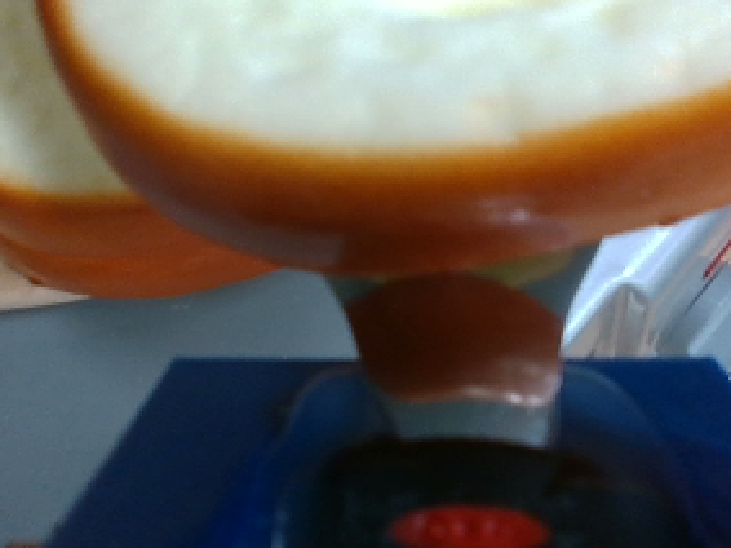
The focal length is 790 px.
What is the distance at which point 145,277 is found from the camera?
0.138 m

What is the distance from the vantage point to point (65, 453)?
151mm

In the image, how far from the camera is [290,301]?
161 mm

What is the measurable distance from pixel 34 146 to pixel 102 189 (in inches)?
0.45

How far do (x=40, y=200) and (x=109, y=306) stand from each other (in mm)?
49

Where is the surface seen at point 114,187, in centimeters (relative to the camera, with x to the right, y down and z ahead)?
(-3.5, -1.2, 11.2)

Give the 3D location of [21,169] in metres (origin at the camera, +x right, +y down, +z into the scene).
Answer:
(-0.048, -0.015, 0.112)

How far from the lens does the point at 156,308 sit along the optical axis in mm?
158

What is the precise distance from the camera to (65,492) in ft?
0.490

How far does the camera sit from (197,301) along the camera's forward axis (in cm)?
15.9

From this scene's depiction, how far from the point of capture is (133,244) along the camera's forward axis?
122mm

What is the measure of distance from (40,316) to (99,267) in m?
0.035

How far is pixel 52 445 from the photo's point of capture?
0.152 metres

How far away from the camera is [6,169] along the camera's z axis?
112mm

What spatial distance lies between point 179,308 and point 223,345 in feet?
0.037

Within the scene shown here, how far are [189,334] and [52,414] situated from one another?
3.0 centimetres

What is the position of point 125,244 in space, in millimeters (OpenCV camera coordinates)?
(-37, -5, 122)
